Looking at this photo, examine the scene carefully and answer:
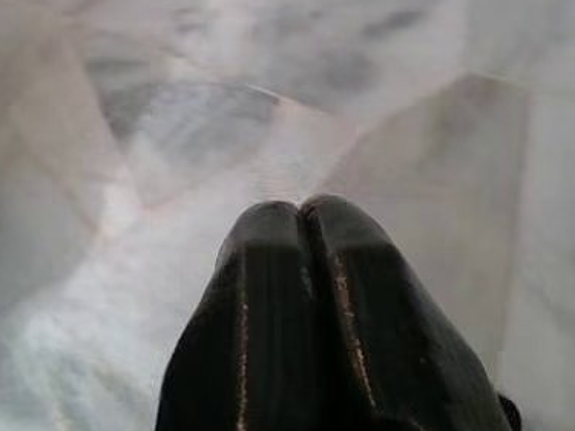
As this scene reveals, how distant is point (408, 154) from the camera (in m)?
0.738

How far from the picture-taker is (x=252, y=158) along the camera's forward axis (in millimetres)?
708

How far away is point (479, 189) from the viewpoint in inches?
29.54

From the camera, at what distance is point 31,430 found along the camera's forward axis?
64.3 cm

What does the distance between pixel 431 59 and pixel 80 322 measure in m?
0.516

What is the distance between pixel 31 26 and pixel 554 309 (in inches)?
27.61

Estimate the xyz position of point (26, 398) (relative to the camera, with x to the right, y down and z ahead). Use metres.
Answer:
(-0.272, 0.190, 0.647)

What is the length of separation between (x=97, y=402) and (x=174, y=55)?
1.301 feet

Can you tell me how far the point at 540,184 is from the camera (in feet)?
2.543

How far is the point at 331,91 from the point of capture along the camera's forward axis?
737 mm

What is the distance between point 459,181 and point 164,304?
0.368 meters

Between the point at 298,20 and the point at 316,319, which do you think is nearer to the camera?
the point at 316,319

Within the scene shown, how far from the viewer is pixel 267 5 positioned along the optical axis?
2.470 ft

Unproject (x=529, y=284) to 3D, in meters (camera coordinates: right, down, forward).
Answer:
(0.280, 0.079, 0.743)

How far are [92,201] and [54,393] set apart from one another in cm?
20.6

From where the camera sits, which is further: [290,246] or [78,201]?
[78,201]

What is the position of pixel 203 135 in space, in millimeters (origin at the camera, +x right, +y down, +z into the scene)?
(-97, -92, 707)

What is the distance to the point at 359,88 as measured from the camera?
0.744 meters

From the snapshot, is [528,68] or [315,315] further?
[528,68]

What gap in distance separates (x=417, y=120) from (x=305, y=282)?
0.707m

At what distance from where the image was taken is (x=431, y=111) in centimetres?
75.6
